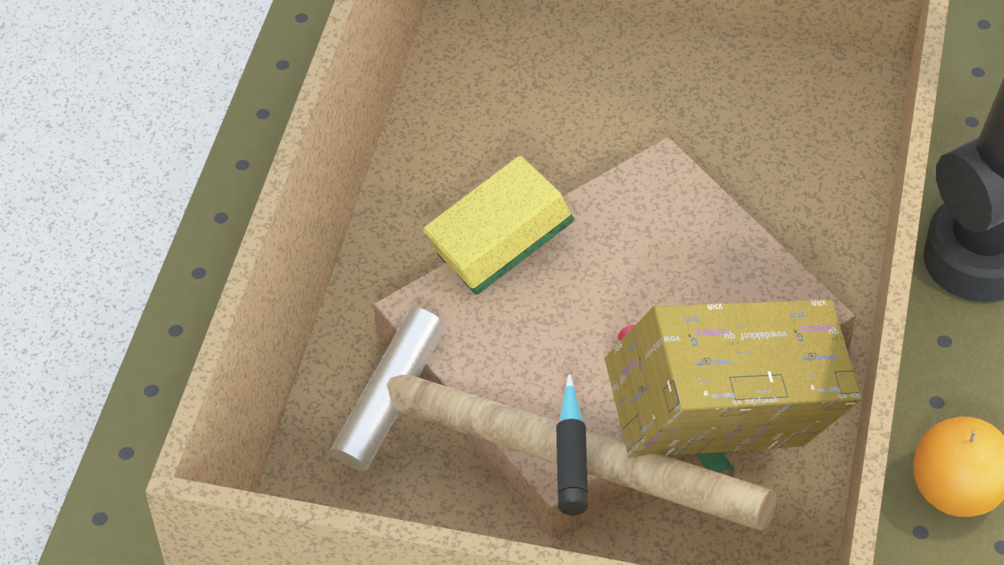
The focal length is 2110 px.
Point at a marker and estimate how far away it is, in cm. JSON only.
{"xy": [571, 456], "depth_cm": 126.4}
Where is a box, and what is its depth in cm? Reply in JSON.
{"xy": [731, 377], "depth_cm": 123.2}
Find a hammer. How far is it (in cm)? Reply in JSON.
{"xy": [525, 433], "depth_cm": 130.7}
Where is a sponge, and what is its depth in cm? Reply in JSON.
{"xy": [498, 224], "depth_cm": 141.1}
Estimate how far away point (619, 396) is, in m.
1.279
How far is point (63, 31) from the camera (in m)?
2.608
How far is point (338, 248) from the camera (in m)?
1.489
